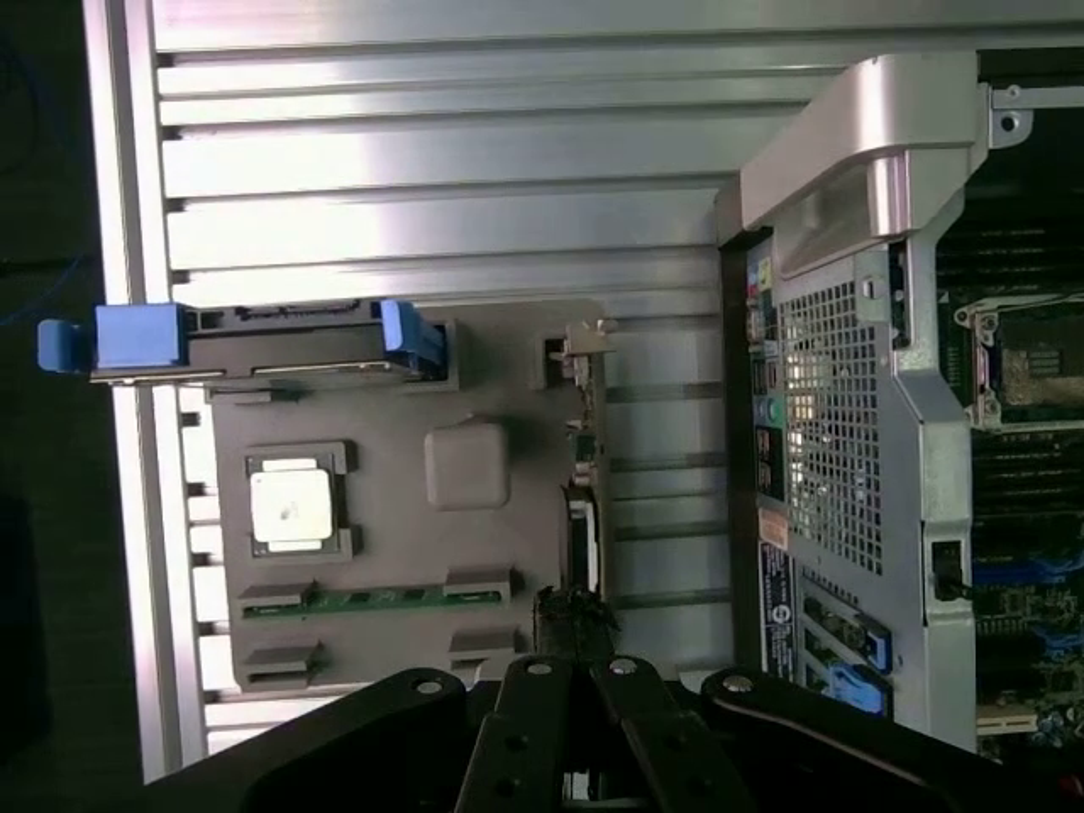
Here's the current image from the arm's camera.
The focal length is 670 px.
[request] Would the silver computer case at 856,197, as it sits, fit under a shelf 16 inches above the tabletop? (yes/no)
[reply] Yes.
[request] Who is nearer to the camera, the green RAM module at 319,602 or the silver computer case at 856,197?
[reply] The silver computer case.
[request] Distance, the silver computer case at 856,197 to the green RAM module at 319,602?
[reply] 12.4 inches.
